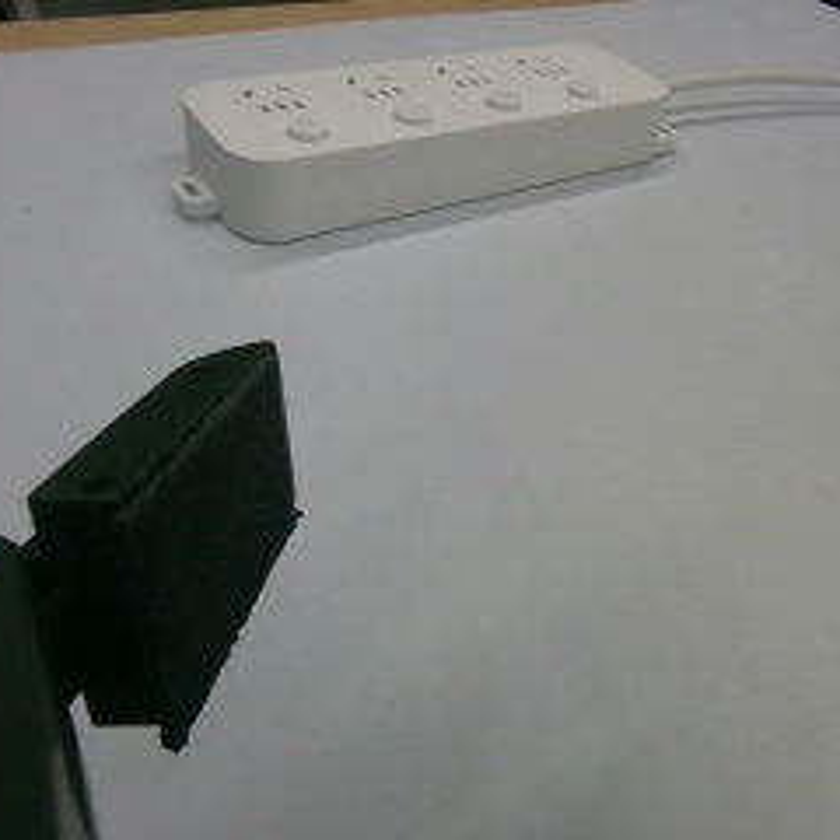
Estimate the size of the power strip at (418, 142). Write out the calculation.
Physical size: about 20.1 cm
Edge pixels: (191, 167), (664, 116)
Size in pixels = sqrt((664 - 191)^2 + (167 - 116)^2) = 476 px
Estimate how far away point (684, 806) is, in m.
0.15
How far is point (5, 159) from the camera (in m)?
0.28
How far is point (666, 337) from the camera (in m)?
0.26
